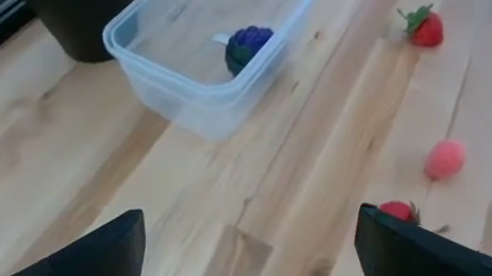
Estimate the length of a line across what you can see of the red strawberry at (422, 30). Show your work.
Real span ≈ 3.7 cm
Edge pixels: (419, 9), (425, 45)
Span in the image = √((425 − 419)² + (45 − 9)²) = 36 px
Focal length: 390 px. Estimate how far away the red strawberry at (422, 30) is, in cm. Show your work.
Depth = focal length × real span ÷ span in the image = 390 × 3.7 ÷ 36 = 40.1 cm
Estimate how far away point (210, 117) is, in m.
0.29
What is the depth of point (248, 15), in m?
0.43
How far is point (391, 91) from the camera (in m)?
0.36
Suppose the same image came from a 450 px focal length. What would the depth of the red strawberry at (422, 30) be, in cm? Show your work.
Depth = focal length × real span ÷ span in the image = 450 × 3.7 ÷ 36 = 46.2 cm
